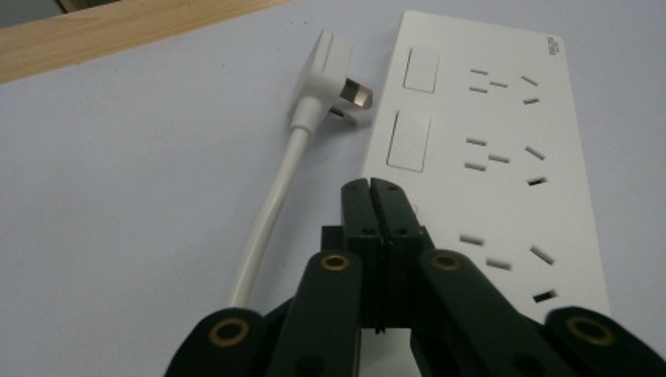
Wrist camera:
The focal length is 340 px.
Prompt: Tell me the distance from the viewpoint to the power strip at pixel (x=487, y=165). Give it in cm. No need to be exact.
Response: around 13 cm

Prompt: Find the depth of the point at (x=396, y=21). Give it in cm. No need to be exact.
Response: around 22 cm

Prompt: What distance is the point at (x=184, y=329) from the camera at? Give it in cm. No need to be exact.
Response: around 12 cm

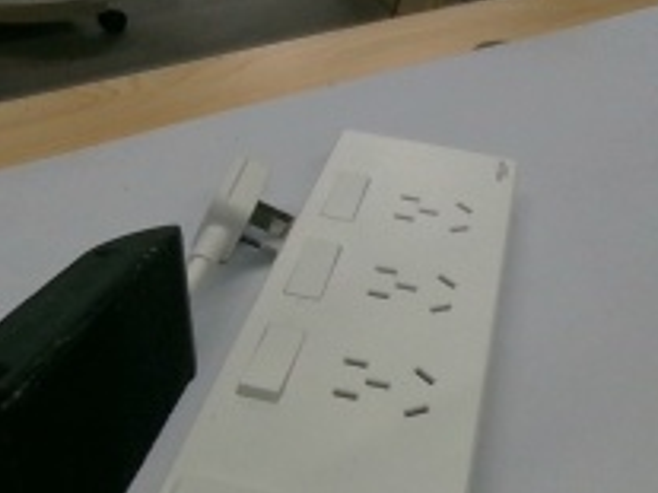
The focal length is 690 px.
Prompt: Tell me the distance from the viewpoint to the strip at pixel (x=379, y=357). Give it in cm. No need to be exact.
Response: around 23 cm

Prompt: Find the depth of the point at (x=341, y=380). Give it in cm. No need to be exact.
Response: around 23 cm

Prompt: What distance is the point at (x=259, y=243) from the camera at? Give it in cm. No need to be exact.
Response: around 30 cm

